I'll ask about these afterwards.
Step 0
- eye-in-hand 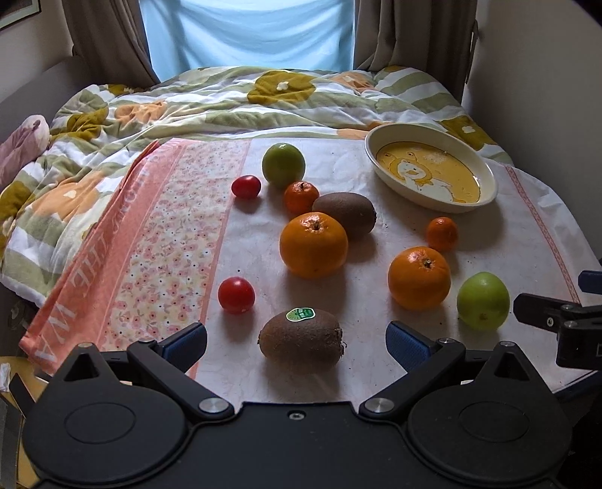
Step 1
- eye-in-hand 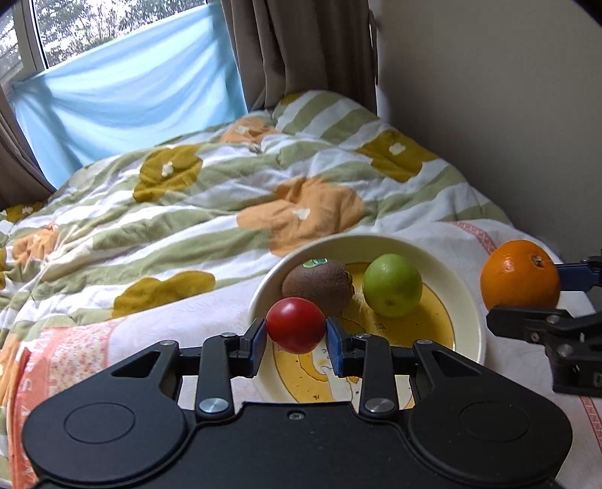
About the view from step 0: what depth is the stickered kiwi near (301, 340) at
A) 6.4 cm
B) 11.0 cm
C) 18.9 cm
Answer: C
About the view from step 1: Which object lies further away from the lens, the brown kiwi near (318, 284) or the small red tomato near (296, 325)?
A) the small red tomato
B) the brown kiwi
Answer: B
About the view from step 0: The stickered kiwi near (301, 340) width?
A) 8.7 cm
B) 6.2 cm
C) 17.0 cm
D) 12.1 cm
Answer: B
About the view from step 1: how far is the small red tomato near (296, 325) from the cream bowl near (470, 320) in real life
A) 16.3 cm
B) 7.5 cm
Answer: A
